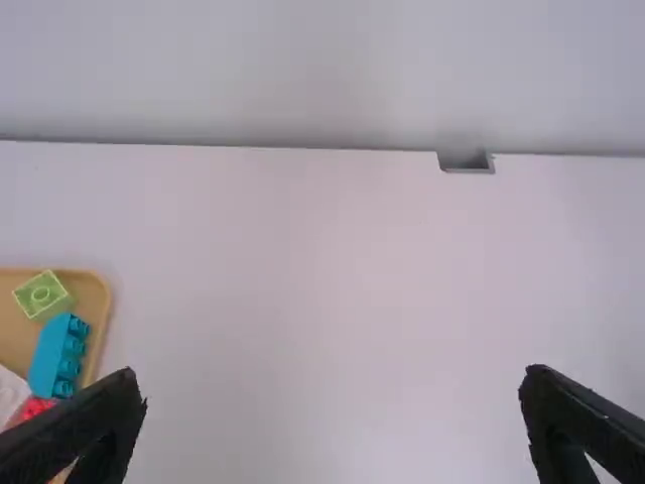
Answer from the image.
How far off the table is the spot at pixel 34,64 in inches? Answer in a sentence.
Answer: Relative to the table, the height of the spot at pixel 34,64 is 3.0 inches.
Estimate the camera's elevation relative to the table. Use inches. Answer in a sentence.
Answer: The camera is 13.6 inches above the table.
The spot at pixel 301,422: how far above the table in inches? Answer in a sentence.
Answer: Measured up from the table, the spot at pixel 301,422 is at 0.0 inches.
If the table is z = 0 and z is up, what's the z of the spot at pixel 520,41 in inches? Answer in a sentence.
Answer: Relative to the table, the height of the spot at pixel 520,41 is 5.1 inches.
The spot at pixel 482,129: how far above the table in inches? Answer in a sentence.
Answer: Relative to the table, the height of the spot at pixel 482,129 is 0.7 inches.
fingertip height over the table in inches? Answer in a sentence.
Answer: To bring its tips level with the table, the hand must descend 9.6 inches.
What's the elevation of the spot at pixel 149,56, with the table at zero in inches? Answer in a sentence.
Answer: The spot at pixel 149,56 is 3.6 inches above the table.
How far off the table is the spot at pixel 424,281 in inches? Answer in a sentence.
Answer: The spot at pixel 424,281 is 0.0 inches above the table.
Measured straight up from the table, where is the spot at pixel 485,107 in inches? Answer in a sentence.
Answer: Measured up from the table, the spot at pixel 485,107 is at 2.0 inches.
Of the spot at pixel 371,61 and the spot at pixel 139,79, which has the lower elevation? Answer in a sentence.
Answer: The one that's lower is the spot at pixel 139,79.
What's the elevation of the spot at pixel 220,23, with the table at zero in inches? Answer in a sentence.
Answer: The spot at pixel 220,23 is 5.0 inches above the table.
